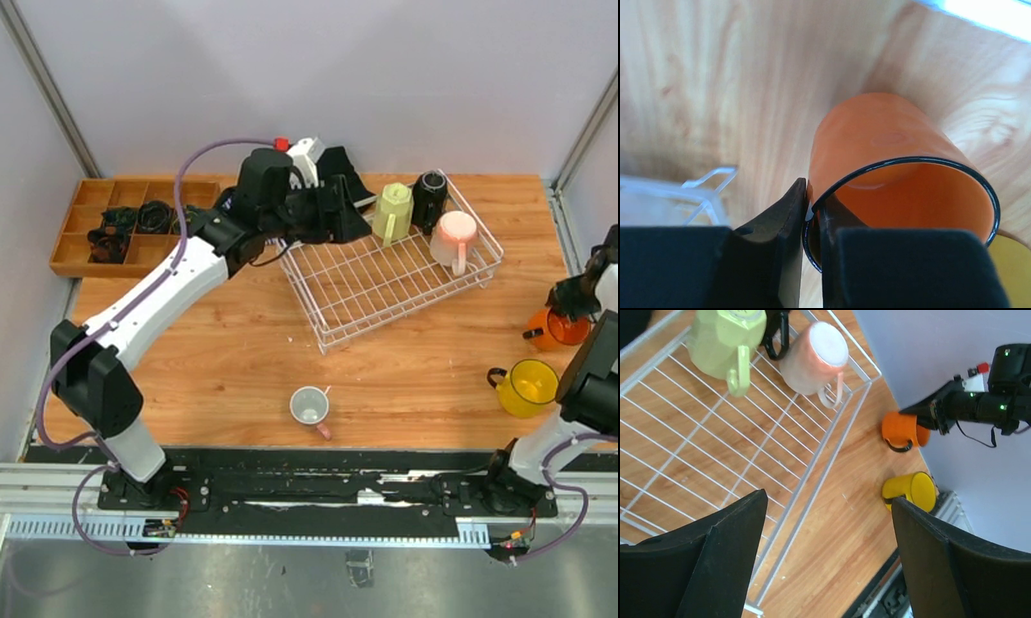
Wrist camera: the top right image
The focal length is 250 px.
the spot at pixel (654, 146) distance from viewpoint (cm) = 30.0
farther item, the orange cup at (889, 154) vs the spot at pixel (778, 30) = spot at pixel (778, 30)
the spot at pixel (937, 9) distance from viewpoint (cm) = 14.2
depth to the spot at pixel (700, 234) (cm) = 3.3
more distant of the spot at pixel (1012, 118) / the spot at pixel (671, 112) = spot at pixel (671, 112)
